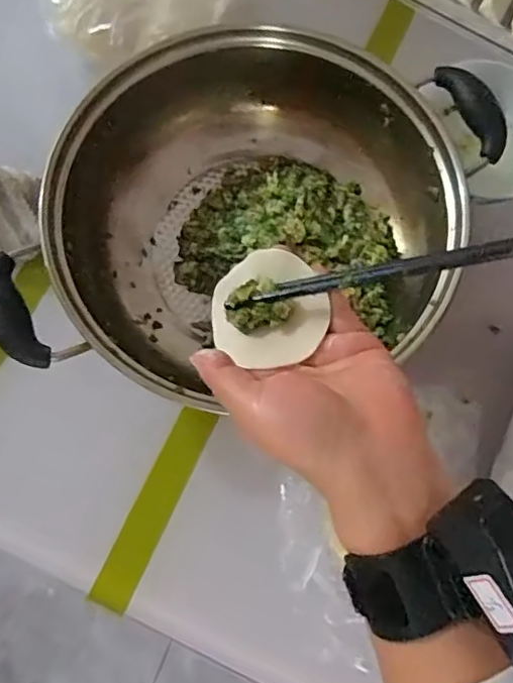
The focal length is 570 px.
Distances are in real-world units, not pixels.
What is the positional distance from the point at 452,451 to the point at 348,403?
19.7 centimetres

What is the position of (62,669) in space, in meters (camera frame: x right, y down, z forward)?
(-0.343, 0.578, 1.054)

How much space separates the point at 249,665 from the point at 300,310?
0.275 metres

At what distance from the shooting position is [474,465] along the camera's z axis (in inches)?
16.58

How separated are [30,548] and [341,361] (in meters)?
0.287

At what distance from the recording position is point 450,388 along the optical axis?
0.443 metres

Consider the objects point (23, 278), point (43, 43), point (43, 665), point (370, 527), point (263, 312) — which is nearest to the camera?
point (370, 527)

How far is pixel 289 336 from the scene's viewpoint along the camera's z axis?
0.323m

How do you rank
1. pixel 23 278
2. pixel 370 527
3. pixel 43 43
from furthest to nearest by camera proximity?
1. pixel 43 43
2. pixel 23 278
3. pixel 370 527

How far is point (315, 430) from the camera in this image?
10.27 inches

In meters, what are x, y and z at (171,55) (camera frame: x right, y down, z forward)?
(-0.065, -0.218, 0.420)

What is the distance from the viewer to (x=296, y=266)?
0.324 metres

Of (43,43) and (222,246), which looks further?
(43,43)

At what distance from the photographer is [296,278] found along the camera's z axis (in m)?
0.322

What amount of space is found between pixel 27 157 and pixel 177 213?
223 millimetres

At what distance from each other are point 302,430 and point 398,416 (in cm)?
4.7

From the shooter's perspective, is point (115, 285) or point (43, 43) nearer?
point (115, 285)

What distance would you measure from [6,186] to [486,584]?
437 mm

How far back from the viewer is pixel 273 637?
416 millimetres

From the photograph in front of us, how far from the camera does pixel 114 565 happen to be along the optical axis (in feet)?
1.448

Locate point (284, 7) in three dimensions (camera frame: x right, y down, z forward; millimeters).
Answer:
(30, -353, 577)

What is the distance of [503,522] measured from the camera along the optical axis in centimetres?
21.6

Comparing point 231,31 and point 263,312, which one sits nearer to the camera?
point 263,312
